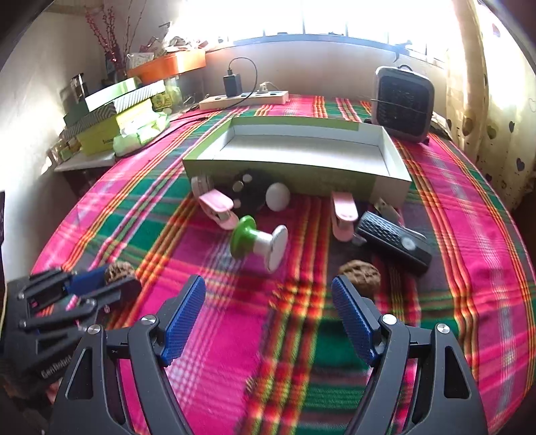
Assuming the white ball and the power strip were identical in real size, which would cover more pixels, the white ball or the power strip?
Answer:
The white ball
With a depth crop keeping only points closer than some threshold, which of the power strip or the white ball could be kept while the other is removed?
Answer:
The white ball
